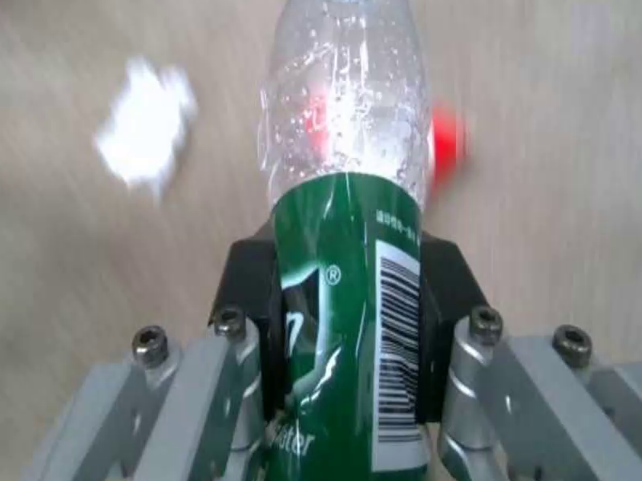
Q: Depth to point (x=623, y=121), please.
A: 13.8in
Q: Depth to point (x=623, y=126), please.
A: 13.7in
Q: Depth to point (x=635, y=309), please.
A: 11.1in
